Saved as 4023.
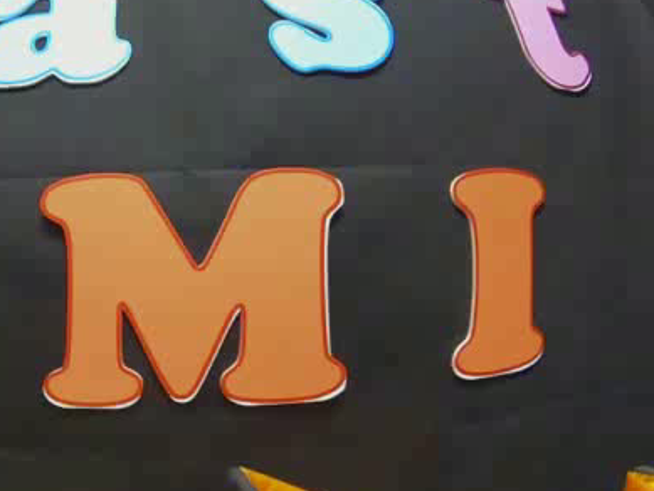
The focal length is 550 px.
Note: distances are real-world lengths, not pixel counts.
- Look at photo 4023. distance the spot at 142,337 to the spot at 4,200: 262 millimeters
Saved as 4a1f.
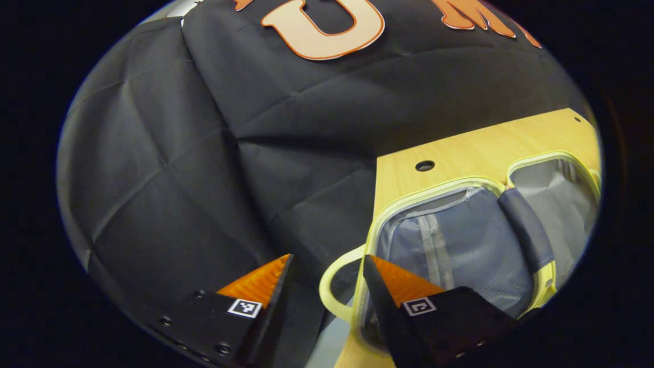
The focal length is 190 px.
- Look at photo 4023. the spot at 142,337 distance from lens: 605 millimeters
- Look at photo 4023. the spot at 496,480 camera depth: 718 millimeters
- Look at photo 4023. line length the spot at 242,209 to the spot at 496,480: 590 millimeters
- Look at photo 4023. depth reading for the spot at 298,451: 657 millimeters
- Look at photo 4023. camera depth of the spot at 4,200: 566 millimeters
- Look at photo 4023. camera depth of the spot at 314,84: 704 millimeters
